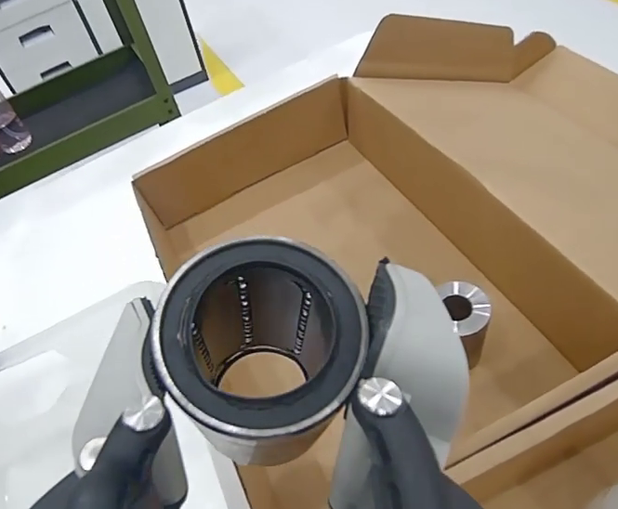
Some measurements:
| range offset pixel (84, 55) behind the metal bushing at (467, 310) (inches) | 59.5 |
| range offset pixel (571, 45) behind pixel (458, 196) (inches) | 51.0 |
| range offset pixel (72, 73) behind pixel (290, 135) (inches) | 27.2 |
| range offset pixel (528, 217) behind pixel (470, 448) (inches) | 3.1 |
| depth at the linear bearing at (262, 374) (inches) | 11.9 |
